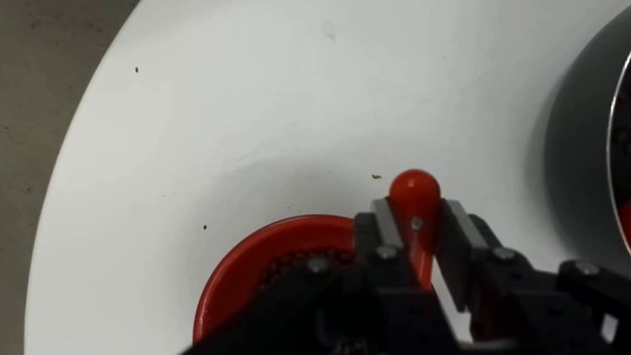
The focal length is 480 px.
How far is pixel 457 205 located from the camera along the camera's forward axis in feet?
0.53

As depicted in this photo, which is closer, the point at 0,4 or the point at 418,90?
the point at 418,90

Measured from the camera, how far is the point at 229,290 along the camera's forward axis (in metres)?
0.32

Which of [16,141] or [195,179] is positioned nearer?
[195,179]

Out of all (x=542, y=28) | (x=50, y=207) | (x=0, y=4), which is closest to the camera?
(x=542, y=28)

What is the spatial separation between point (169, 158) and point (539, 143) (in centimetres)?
27.5

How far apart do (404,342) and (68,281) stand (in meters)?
0.35

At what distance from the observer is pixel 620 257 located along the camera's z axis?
0.26 m

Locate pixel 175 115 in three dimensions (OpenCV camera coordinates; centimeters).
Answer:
(-10.5, -4.7, 36.1)

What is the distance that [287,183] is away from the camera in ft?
1.17

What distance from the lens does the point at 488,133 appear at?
1.146 ft

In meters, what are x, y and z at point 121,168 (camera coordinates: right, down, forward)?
(-0.147, -0.007, 0.364)

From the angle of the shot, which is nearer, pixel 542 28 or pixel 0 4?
pixel 542 28

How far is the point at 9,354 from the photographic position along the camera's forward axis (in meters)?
1.13

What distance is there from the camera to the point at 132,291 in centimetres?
36.5

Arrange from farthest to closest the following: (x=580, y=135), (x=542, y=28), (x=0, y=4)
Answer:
1. (x=0, y=4)
2. (x=542, y=28)
3. (x=580, y=135)

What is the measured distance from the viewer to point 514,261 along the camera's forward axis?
12.5cm

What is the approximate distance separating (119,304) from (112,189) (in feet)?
0.29

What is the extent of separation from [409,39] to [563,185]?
0.15 meters

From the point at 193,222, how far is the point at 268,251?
7.2cm

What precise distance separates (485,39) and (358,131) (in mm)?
114

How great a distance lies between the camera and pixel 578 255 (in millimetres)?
337

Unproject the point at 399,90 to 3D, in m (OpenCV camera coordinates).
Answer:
(0.062, -0.065, 0.352)
